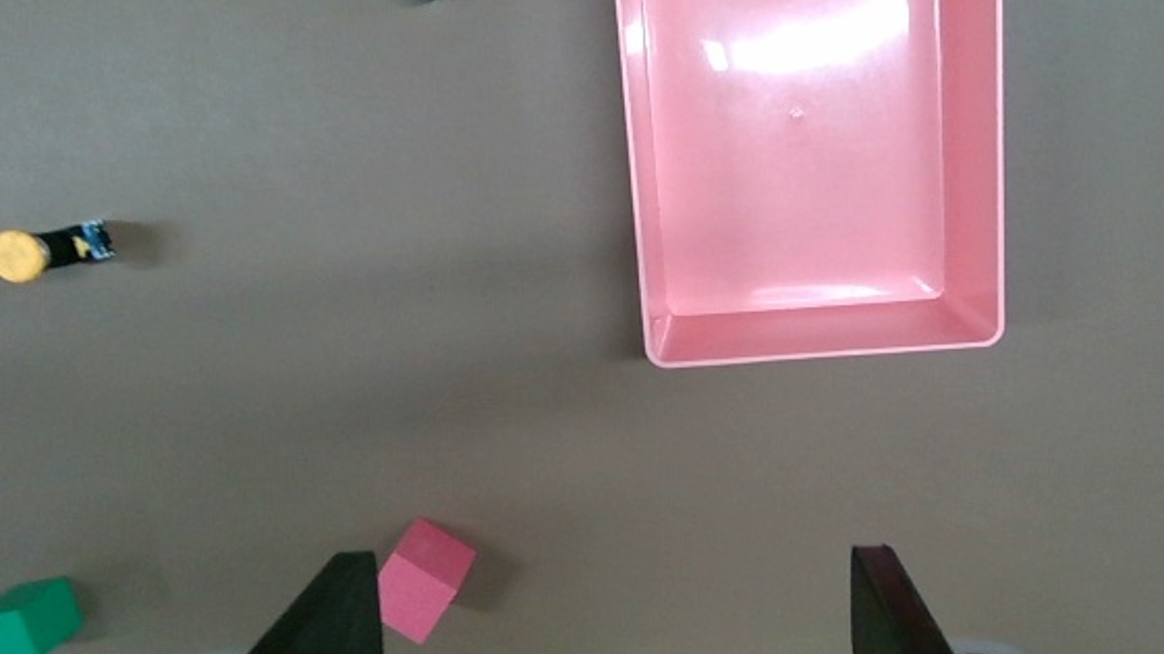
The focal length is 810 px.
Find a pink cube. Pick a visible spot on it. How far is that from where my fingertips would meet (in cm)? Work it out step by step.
Where the fingertips would meet: at (616, 559), depth ≈ 16.4 cm
Pink cube: at (422, 576), depth ≈ 63.2 cm
Forward = object depth − fingertip depth = 63.2 − 16.4 = 46.8 cm
Right of the fingertips ≈ -18.5 cm
Down from the fingertips ≈ 18.5 cm
Distance = √(forward² + right² + down²) = √(46.8² + (-18.5)² + 18.5²) = 53.6 cm
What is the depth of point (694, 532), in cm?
67.8
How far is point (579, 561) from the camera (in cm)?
68.9
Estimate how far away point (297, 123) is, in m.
0.63
